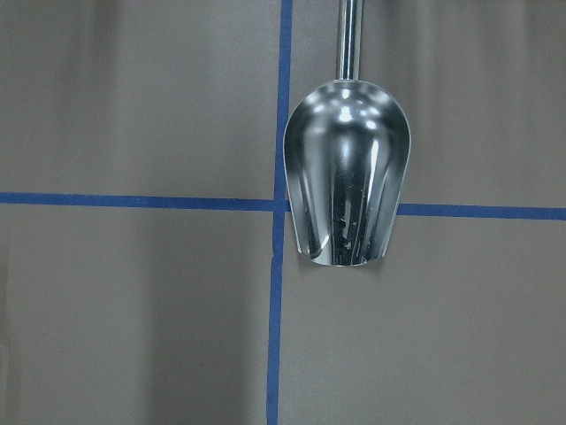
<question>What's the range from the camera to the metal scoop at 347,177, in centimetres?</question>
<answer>30.8</answer>
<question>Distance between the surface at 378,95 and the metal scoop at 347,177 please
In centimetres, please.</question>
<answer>6.5</answer>
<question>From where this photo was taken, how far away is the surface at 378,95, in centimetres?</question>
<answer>30.2</answer>
